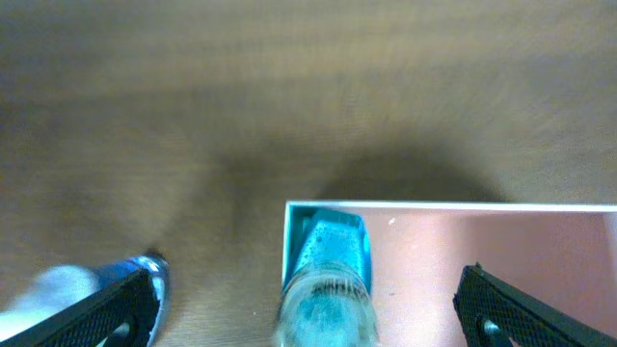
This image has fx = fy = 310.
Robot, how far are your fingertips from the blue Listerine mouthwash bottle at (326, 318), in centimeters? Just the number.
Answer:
1.1
